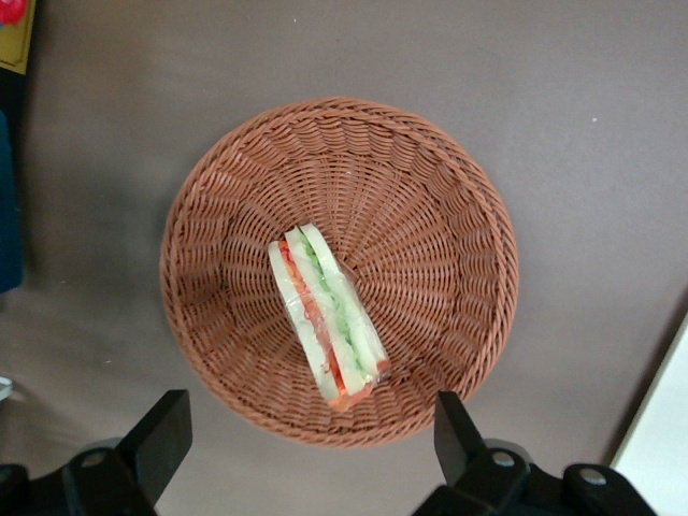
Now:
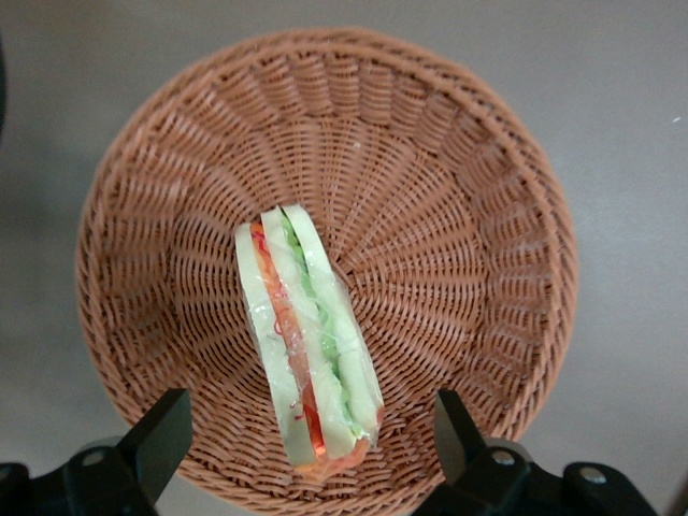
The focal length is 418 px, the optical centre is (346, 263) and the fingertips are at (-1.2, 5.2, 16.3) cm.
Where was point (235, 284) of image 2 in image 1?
[272, 285]
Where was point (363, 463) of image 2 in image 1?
[382, 404]
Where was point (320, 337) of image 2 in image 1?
[336, 318]
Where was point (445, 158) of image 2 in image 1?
[416, 175]
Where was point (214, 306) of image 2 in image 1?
[259, 303]
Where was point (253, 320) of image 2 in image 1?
[289, 312]
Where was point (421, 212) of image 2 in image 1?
[402, 216]
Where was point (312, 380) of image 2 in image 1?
[333, 347]
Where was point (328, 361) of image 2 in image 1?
[342, 334]
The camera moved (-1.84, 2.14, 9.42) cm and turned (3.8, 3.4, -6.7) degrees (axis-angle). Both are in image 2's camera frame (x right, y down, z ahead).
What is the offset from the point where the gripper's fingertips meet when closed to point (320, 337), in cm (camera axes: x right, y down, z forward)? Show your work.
Match in image 1: (336, 318)
Lens distortion: small
With the camera's turn undone = (336, 318) rotated by (-3.8, -3.4, 6.7) degrees = (303, 344)
Shift in x = 303 − 320 = -17 px
Pixels from centre = 303 − 346 = -43 px
Depth = (focal length × move right − pixels from centre × move ahead) / shift = (418 × (-1.84) − (-43) × 9.42) / (-17) = (-769.12 − (-405.06)) / (-17) = -364.06 / (-17) = 21.4 cm
Right of the camera = (x − centre x) × depth / focal length = (320 − 346) × 21.4 / 418 = -1.3 cm
Down from the camera = (y − centre y) × depth / focal length = (337 − 263) × 21.4 / 418 = 3.8 cm
From the fingertips = (right, down, depth) − fingertips = (-1.3, 3.8, 21.4) − (-1.2, 5.2, 16.3) = (-0.1, -1.4, 5.1) cm
If I closed now, would that point be between the fingertips? no
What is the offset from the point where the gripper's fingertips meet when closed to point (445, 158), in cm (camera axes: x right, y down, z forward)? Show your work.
Match in image 1: (416, 175)
Lens distortion: small
With the camera's turn undone = (416, 175) rotated by (-3.8, -3.4, 6.7) degrees = (398, 211)
Shift in y = 211 − 158 = 53 px
Pixels from centre = 211 − 263 = -52 px
Depth = (focal length × move down − pixels from centre × move ahead) / shift = (418 × 2.14 − (-52) × 9.42) / 53 = (894.52 − (-489.84)) / 53 = 1384.36 / 53 = 26.1 cm
Right of the camera = (x − centre x) × depth / focal length = (445 − 346) × 26.1 / 418 = 6.2 cm
Down from the camera = (y − centre y) × depth / focal length = (158 − 263) × 26.1 / 418 = -6.6 cm
From the fingertips = (right, down, depth) − fingertips = (6.2, -6.6, 26.1) − (-1.2, 5.2, 16.3) = (7.4, -11.8, 9.8) cm
If I closed now, would that point be between the fingertips? no
